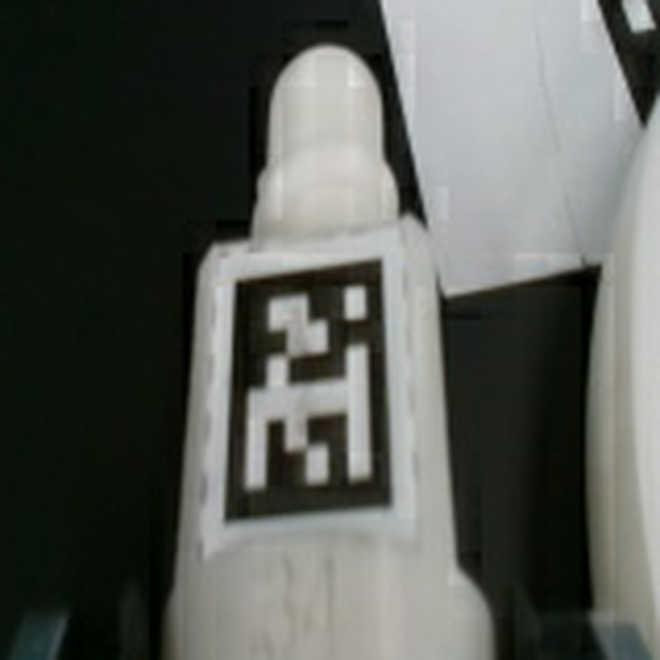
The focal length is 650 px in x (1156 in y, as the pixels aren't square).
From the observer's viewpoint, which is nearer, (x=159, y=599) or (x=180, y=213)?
(x=159, y=599)

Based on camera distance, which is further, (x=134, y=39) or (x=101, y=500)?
(x=134, y=39)

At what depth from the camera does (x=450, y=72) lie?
0.152m

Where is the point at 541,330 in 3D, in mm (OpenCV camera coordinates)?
(41, 0, 132)

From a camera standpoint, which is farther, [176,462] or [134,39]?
[134,39]

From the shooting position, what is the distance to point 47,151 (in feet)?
0.450

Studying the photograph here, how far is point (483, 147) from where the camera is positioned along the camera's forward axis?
0.477 ft

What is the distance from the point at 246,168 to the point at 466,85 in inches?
2.04

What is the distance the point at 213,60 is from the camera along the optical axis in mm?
149

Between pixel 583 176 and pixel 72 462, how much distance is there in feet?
0.358

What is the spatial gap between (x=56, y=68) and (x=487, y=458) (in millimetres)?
104

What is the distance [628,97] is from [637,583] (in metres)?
0.074

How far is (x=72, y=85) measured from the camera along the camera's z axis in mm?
143

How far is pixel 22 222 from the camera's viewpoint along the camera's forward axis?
0.131 metres

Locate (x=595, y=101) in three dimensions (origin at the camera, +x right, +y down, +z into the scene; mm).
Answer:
(60, -29, 152)

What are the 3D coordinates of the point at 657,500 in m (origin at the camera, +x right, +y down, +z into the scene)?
(0.051, 0.015, 0.106)

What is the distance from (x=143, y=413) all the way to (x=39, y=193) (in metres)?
0.039

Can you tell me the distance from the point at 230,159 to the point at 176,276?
0.020 metres

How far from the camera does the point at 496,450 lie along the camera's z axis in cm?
12.3

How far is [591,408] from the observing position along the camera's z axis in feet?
0.397

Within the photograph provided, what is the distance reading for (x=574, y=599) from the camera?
11.5cm
